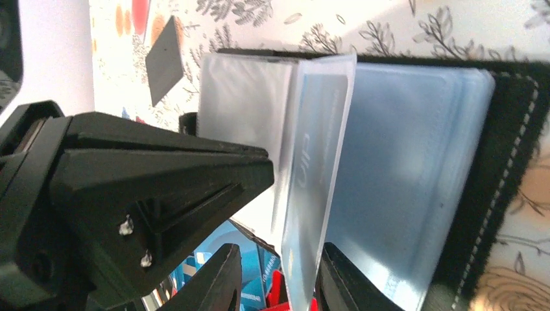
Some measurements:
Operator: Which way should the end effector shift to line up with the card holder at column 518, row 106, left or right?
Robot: right
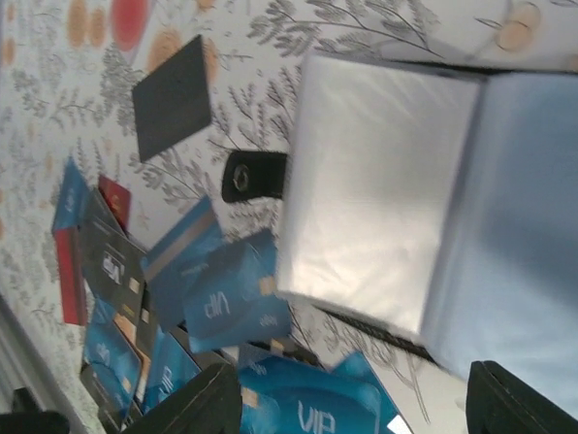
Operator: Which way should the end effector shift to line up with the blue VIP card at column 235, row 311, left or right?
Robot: left
